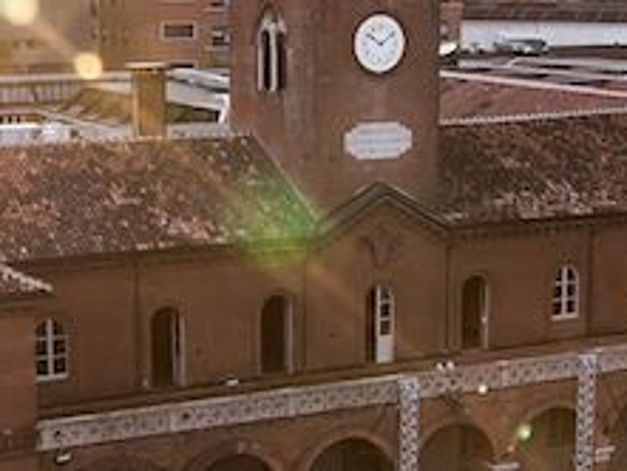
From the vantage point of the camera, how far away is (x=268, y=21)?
4076 cm

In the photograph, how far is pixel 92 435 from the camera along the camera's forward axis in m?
34.3

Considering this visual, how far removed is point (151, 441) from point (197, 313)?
12.9ft

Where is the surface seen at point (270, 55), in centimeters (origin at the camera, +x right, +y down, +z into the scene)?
(-113, -480, 4057)

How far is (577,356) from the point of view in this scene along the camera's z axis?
130 feet

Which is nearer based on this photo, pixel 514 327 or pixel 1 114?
pixel 514 327

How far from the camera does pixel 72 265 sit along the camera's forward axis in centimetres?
3593

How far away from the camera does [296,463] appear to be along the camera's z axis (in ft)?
121

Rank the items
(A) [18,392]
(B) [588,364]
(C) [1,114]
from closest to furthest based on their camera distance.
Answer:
(A) [18,392], (B) [588,364], (C) [1,114]

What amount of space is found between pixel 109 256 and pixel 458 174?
10.6m

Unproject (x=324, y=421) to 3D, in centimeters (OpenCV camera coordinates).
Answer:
(28, 443, 3708)

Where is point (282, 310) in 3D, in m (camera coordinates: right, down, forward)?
(-0.79, 1.89, 39.19)

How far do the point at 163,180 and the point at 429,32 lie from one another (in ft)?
27.1

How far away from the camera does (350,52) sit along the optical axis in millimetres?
39610

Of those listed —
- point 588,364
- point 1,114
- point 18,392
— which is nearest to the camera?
point 18,392

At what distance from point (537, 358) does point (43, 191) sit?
13220 mm

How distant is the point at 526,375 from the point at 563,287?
424cm

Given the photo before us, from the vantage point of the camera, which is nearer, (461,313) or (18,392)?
(18,392)

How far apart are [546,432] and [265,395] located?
10.2 m

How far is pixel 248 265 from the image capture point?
38146 millimetres

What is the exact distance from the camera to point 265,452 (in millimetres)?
36453

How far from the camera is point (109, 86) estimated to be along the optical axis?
243 ft
